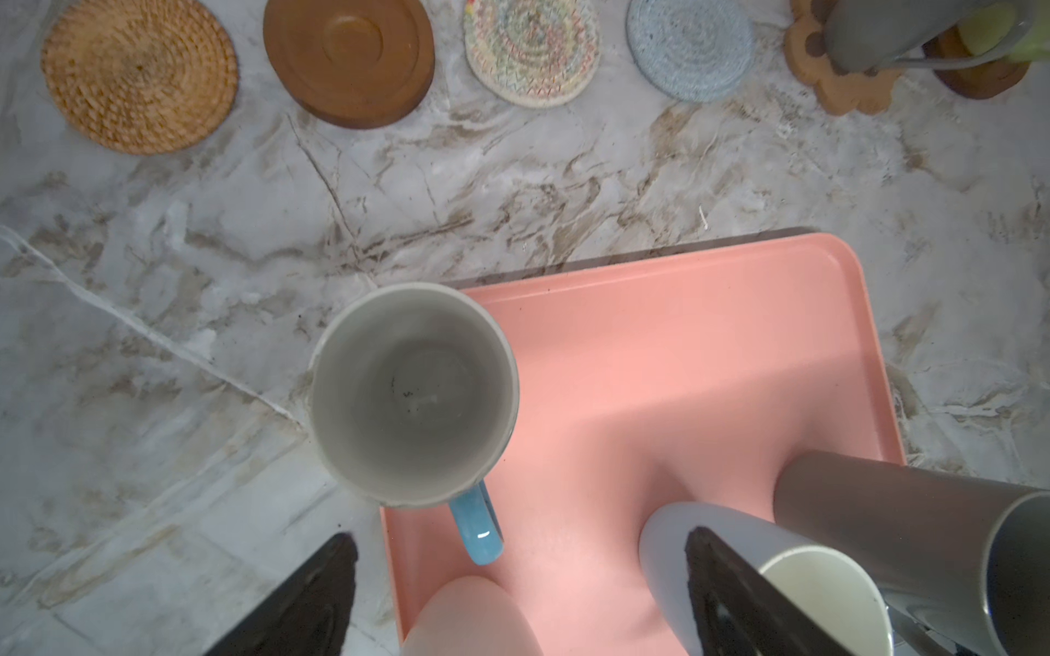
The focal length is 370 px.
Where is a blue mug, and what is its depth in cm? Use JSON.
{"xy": [414, 391], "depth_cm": 24.3}
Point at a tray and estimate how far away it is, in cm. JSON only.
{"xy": [710, 340], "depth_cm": 27.9}
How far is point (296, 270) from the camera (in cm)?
24.3
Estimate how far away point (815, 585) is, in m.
0.191
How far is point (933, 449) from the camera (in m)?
0.303
